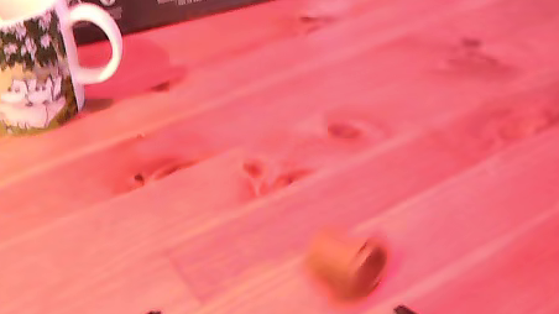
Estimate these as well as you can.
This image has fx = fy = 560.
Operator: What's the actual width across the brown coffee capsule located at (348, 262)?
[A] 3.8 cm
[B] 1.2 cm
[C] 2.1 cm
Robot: [A]
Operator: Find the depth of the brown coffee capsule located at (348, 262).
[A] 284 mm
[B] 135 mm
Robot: [A]
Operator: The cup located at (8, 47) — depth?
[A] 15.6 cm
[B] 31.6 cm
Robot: [B]
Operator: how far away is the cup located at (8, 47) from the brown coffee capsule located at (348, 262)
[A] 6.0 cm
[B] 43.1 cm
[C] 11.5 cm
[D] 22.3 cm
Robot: [D]
